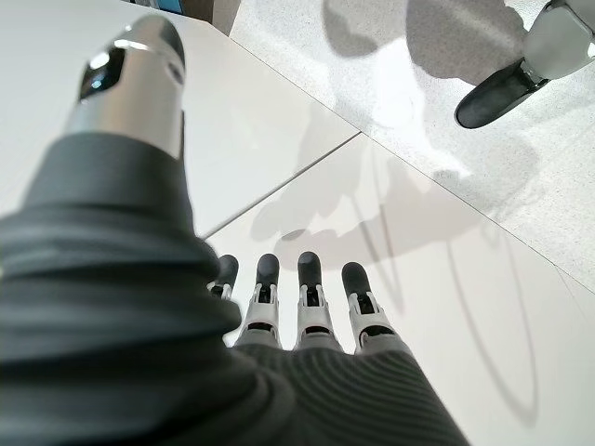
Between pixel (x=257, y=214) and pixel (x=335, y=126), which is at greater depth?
pixel (x=335, y=126)
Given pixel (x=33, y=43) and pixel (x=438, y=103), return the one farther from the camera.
pixel (x=438, y=103)
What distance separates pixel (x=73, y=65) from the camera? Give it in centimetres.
about 25.8 cm
